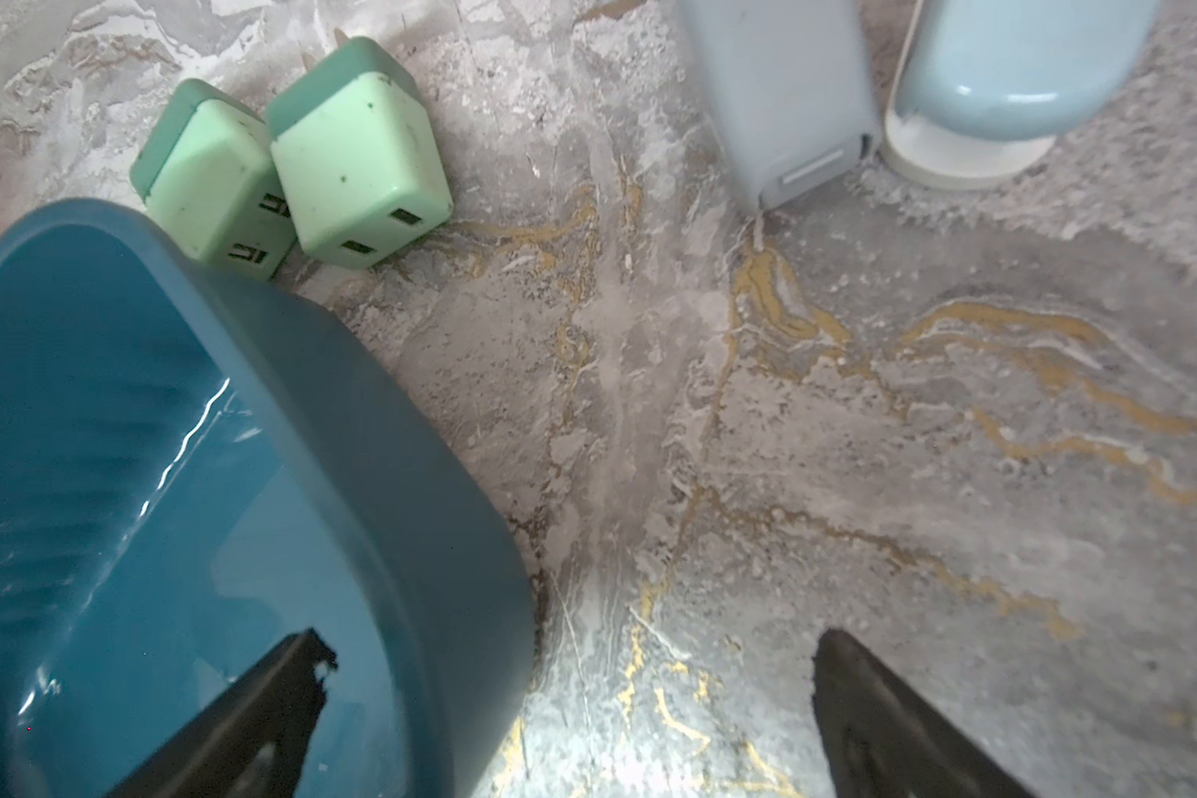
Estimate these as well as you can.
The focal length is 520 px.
Question: From the camera, how far is the mint green plug at (359,162)?
Options: 6.5 centimeters | 28.5 centimeters | 59.8 centimeters | 13.6 centimeters
Answer: 13.6 centimeters

Question: From this vantage point, how far off is the dark blue plastic storage bin?
Options: 128.5 centimeters | 19.1 centimeters | 68.0 centimeters | 36.0 centimeters
Answer: 19.1 centimeters

Question: Planning a pinch grasp: is the mint green plug at (359,162) narrower than the 3 centimeters finger gap?
Options: Yes | No
Answer: No

